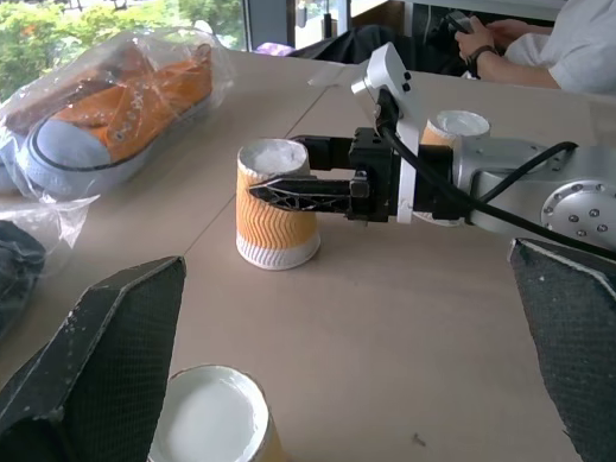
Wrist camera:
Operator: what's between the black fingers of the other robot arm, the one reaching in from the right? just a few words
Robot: a paper cup
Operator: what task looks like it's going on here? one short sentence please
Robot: a robot arm seems to be picking up or moving paper cups on a table.
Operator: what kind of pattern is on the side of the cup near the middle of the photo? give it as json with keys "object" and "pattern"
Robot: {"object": "cup", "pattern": "wavy lines"}
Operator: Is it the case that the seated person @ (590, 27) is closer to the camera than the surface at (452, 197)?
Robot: No
